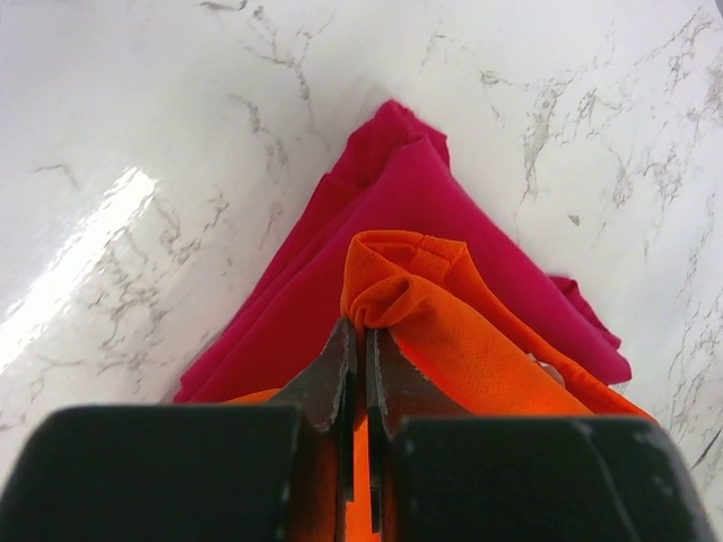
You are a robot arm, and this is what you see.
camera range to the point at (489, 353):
15 cm
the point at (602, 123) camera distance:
28 cm
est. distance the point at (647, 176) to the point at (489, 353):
24 cm
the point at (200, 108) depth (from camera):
20 cm
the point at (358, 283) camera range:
14 cm
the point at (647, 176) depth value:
31 cm
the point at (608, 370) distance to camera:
28 cm
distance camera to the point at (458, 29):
23 cm
